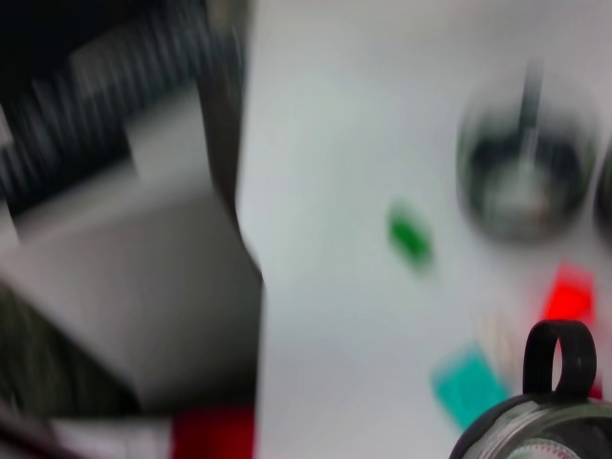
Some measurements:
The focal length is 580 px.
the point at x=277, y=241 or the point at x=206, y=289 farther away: the point at x=206, y=289
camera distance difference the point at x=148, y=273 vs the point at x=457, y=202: 44.1 centimetres
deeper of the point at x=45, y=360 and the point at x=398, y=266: the point at x=45, y=360
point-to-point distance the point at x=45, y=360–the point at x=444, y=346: 85.1 centimetres
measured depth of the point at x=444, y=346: 32.6 centimetres
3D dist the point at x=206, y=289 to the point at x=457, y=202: 53.8 centimetres
